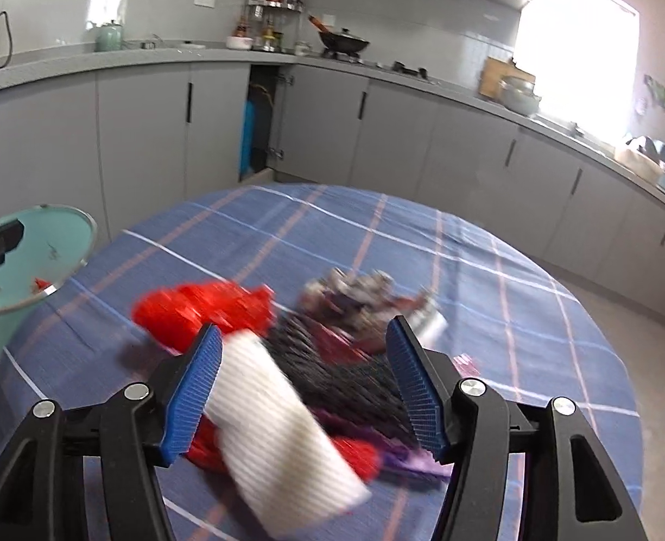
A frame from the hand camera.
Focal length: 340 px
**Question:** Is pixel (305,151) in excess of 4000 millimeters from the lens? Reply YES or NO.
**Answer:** NO

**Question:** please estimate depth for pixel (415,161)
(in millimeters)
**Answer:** 1676 millimeters

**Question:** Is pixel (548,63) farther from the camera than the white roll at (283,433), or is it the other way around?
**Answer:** pixel (548,63)

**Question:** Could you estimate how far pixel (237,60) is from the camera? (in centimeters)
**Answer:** 112.2 centimeters

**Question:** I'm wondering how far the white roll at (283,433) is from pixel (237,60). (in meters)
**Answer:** 1.389 meters

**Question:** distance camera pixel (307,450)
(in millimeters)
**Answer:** 137 millimeters

